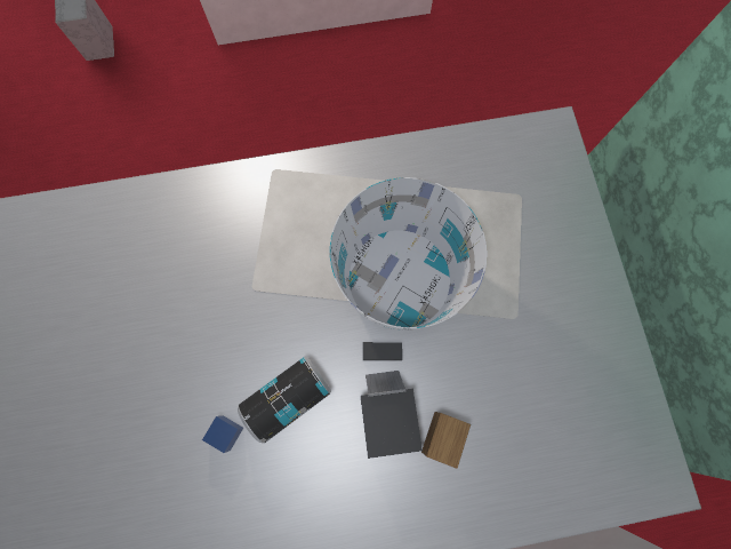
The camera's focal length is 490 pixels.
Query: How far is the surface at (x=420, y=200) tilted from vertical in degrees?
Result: approximately 7 deg
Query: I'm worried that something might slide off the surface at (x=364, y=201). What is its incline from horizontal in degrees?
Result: approximately 84 deg
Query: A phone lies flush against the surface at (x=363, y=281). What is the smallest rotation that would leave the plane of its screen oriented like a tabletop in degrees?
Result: approximately 0 deg
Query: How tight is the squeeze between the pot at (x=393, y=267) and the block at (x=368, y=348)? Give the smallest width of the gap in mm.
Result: approximately 19 millimetres
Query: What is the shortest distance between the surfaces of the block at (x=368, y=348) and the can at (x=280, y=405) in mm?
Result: approximately 62 millimetres
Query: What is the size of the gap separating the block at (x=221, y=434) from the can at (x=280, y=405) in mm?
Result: approximately 16 millimetres
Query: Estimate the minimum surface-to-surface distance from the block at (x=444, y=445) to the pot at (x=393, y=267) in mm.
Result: approximately 119 millimetres
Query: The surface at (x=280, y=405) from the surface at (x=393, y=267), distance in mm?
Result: approximately 274 millimetres
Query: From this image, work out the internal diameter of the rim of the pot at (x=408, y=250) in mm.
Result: approximately 200 millimetres
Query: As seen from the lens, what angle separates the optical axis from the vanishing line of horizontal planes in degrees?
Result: approximately 76 deg
